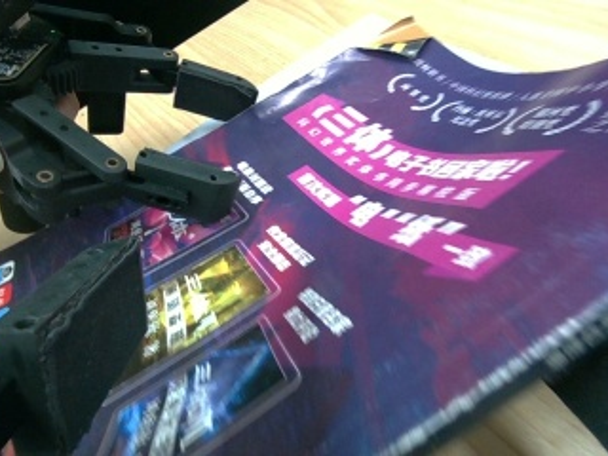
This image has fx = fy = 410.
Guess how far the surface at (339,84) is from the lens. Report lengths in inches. Roughly 8.0 in from the viewpoint.
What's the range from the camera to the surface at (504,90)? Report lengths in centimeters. I'd estimate 16.8 cm.
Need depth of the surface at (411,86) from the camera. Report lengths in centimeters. Depth: 18.6 cm.
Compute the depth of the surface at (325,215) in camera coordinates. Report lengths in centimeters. The camera is 15.6 cm from the surface at (325,215).
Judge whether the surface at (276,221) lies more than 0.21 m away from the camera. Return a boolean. False
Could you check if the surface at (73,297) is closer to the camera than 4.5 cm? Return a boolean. False
